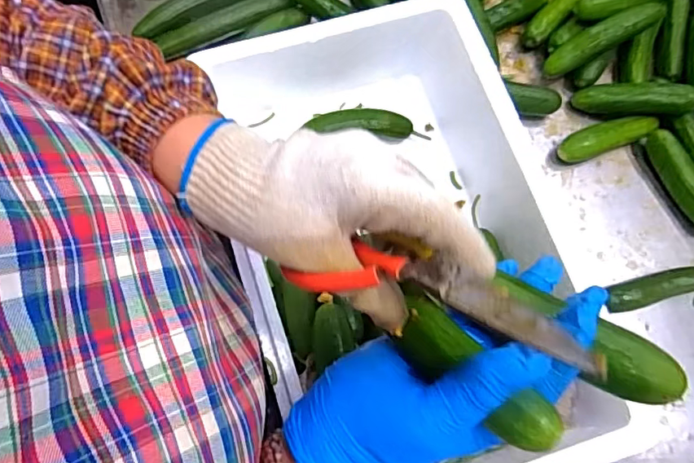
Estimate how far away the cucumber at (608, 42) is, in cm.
53.6
